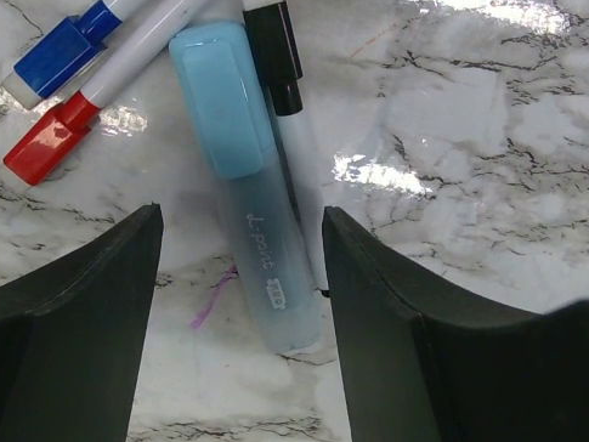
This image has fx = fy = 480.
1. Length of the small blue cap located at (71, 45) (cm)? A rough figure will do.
3
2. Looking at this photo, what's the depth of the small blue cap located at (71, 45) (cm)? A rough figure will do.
14
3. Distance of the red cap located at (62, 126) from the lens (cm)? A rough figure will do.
14
